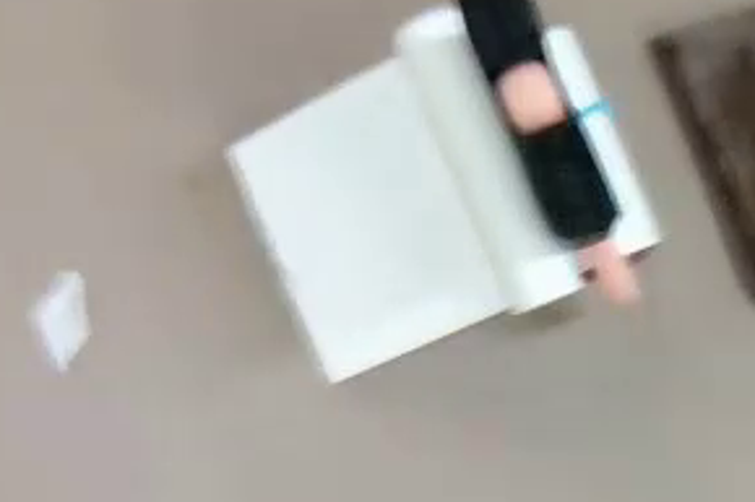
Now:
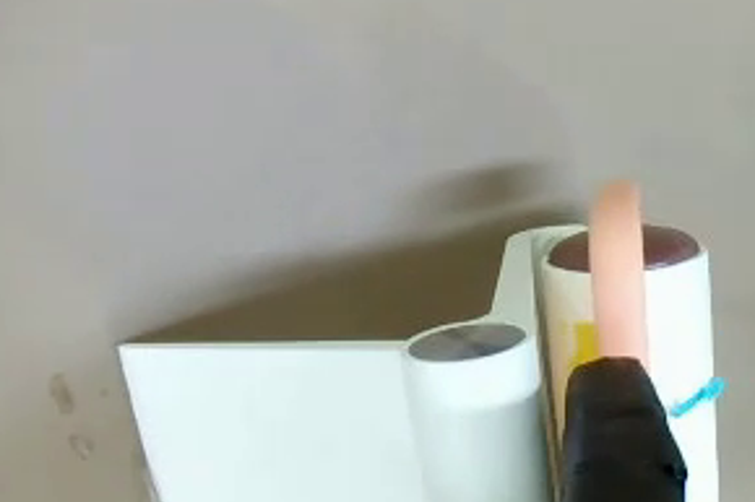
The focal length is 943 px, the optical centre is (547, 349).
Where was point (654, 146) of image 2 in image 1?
hidden
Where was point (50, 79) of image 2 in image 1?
[168, 12]
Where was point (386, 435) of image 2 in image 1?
[400, 110]
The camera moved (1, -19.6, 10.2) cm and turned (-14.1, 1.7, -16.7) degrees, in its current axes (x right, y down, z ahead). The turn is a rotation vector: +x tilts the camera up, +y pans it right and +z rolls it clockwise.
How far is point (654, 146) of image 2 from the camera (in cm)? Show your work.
Match in image 1: hidden, so can't triangulate
Depth ≈ 29.9 cm
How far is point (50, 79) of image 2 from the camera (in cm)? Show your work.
Match in image 1: (168, 12)
Lens distortion: too large to triangulate
Depth ≈ 19.7 cm
